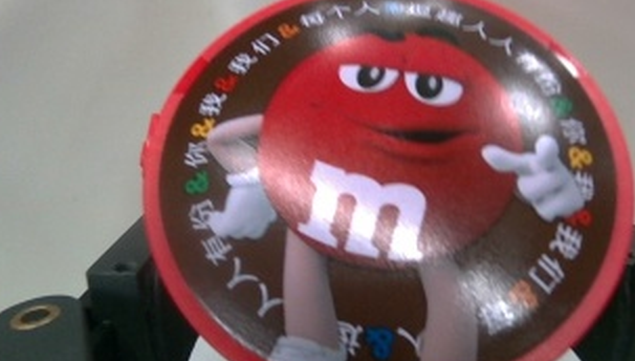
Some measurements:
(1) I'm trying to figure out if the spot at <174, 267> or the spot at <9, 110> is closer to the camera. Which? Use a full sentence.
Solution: Comparing the spot at <174, 267> and the spot at <9, 110>, the smaller distance from the camera belongs to the spot at <174, 267>.
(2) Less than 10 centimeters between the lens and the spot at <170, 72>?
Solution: nope
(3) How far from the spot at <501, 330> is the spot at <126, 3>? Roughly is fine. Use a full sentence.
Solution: The Euclidean distance from the spot at <126, 3> to the spot at <501, 330> measures 20 centimeters.
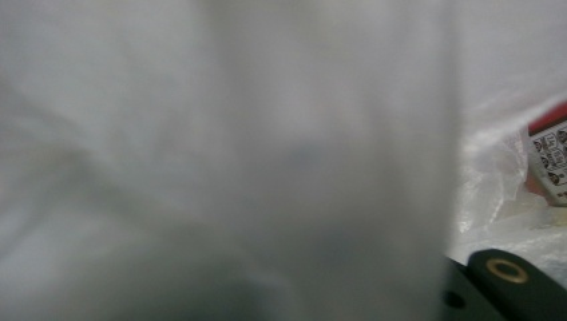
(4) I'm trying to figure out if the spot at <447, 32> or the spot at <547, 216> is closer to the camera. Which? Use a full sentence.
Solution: Comparing the spot at <447, 32> and the spot at <547, 216>, the smaller distance from the camera belongs to the spot at <547, 216>.
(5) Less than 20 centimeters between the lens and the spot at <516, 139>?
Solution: yep
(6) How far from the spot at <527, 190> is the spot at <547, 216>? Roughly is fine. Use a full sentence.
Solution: The Euclidean distance from the spot at <547, 216> to the spot at <527, 190> measures 1 centimeter.
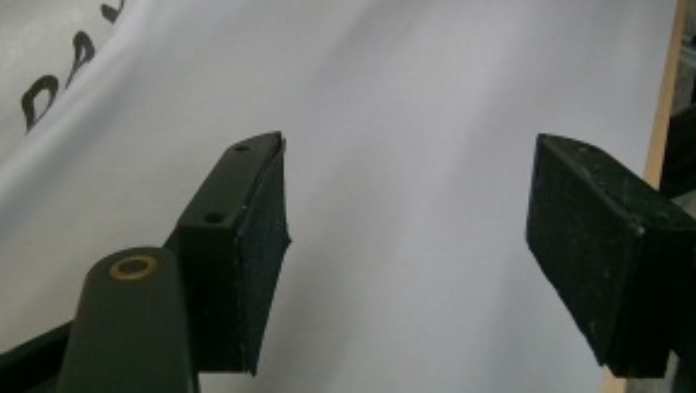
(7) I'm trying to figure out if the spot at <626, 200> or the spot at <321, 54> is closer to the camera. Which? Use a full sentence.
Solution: Comparing the spot at <626, 200> and the spot at <321, 54>, the smaller distance from the camera belongs to the spot at <626, 200>.
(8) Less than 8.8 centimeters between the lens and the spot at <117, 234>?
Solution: nope
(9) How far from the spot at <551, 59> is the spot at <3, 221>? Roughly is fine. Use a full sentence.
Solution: The Euclidean distance from the spot at <3, 221> to the spot at <551, 59> measures 18 centimeters.
